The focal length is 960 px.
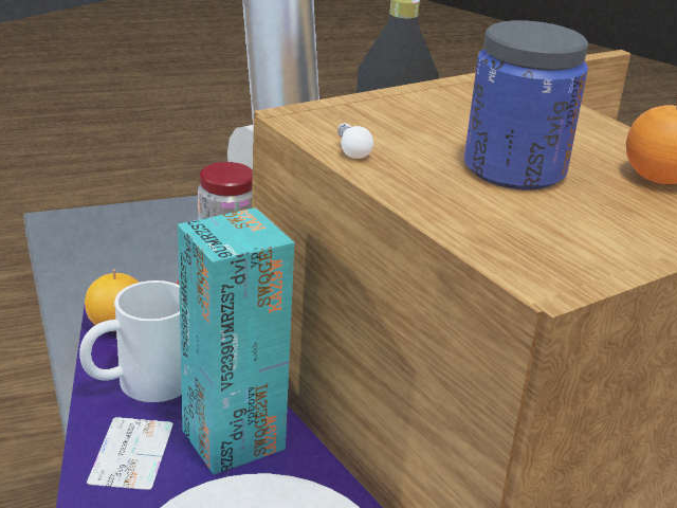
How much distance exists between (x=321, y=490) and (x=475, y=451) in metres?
0.170

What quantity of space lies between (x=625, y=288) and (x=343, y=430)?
1.002 feet

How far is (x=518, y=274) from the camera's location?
2.013 feet

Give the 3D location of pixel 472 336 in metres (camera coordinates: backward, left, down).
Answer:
(-0.635, -0.089, 0.054)

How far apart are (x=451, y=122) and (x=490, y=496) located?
1.092 ft

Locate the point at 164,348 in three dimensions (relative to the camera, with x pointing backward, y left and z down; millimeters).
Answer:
(-866, 156, 85)

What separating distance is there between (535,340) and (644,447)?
192 millimetres

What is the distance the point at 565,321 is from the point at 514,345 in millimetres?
38

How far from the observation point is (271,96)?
1.075m

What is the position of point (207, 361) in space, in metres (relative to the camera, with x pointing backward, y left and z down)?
(-0.764, 0.104, 0.085)

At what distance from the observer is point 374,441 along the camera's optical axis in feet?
2.550

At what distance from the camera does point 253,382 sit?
2.583 ft

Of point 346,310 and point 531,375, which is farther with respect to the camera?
point 346,310

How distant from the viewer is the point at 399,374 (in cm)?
72.2

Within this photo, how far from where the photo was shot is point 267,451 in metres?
0.834

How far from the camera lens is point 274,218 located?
835 millimetres

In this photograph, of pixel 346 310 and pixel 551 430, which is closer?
pixel 551 430

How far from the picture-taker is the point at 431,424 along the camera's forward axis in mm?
702

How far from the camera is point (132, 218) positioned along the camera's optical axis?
1.200 m

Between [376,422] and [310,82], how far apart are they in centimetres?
45.9
